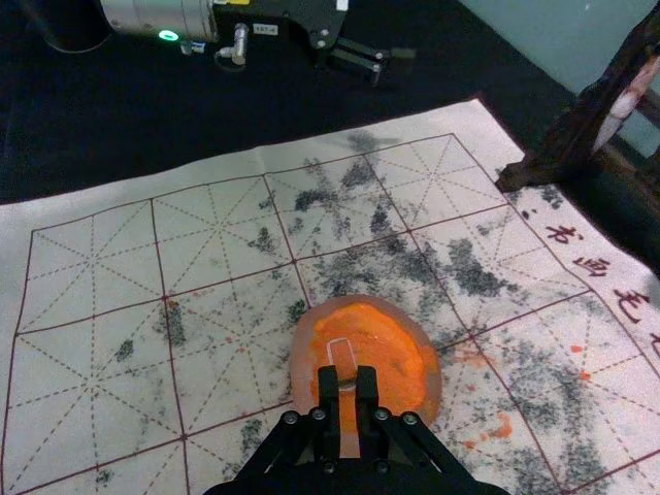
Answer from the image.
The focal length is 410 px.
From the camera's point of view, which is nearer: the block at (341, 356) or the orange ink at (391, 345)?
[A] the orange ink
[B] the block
B
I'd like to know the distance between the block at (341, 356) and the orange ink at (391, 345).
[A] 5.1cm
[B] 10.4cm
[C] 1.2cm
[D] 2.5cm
B
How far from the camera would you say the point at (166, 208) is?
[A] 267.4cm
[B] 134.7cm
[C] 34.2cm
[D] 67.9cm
C
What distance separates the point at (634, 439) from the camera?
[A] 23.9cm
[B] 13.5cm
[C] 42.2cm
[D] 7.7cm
A
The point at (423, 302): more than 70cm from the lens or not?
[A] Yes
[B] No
B
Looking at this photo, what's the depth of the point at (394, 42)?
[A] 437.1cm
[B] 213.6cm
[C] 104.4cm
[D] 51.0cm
D
